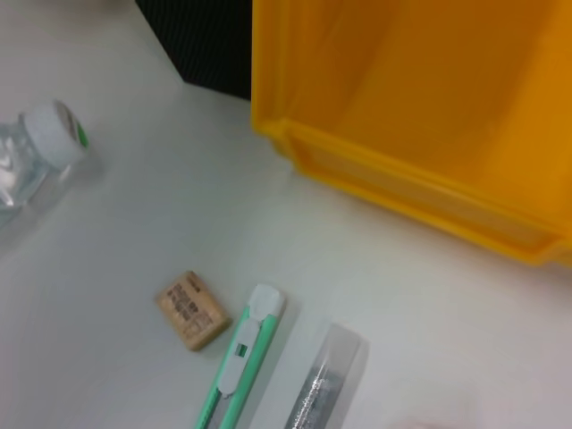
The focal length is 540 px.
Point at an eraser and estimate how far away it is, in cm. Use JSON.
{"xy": [192, 309], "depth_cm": 24.6}
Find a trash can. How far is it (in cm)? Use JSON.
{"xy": [402, 117], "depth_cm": 27.2}
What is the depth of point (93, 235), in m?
0.280
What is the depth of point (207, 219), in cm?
27.3
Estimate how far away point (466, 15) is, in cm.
28.7
